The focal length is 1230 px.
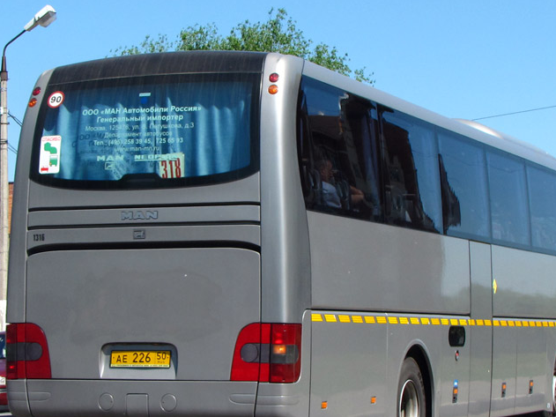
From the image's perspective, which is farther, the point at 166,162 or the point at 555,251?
the point at 555,251

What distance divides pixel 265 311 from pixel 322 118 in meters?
1.92

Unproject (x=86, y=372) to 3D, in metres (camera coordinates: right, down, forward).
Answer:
(-1.64, 1.41, 10.60)

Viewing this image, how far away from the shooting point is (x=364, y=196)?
450 inches

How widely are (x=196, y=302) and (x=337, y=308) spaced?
1312 millimetres

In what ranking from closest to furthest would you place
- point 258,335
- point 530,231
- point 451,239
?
point 258,335, point 451,239, point 530,231

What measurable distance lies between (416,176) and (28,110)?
403 cm

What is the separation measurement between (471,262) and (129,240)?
5055 millimetres

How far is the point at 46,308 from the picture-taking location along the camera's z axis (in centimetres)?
1085

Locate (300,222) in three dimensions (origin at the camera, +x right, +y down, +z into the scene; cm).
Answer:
(18, 12, 1021)

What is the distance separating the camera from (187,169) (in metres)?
10.4

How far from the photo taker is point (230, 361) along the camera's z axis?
10.1m

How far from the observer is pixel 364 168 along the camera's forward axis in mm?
11483

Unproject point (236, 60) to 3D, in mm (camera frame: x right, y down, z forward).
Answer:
(-358, -1280, 10624)

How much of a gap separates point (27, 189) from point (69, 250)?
74cm

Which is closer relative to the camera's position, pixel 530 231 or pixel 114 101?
pixel 114 101

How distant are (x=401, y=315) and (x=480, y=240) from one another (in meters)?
2.70

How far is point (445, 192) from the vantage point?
1349cm

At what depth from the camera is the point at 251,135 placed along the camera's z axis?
1031 centimetres

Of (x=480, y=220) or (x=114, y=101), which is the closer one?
(x=114, y=101)

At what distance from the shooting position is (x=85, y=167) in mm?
10803

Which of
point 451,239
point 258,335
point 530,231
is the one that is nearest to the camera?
point 258,335

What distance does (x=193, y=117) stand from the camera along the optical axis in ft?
34.4
